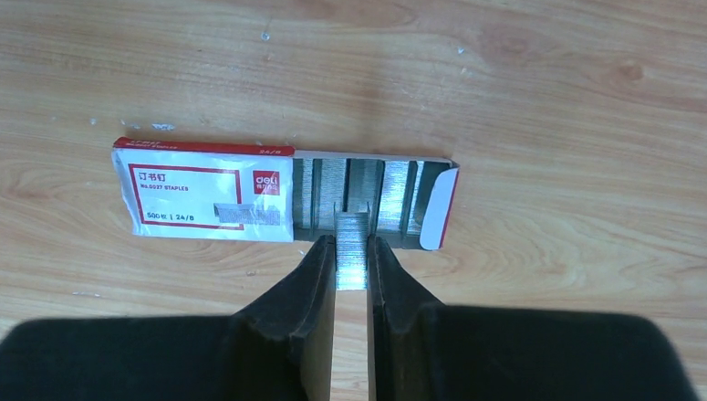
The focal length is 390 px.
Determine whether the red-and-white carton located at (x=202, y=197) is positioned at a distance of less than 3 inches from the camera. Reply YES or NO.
NO

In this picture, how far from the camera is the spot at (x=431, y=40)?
5.4 inches

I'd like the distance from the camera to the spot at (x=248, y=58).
5.5 inches

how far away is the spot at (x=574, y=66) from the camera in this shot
5.6 inches

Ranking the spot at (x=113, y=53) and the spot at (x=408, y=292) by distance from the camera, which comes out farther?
the spot at (x=113, y=53)

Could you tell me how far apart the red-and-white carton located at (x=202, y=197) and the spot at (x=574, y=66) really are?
5.8 inches

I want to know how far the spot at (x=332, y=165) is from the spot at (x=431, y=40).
2.3 inches

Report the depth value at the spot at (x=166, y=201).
6.0 inches

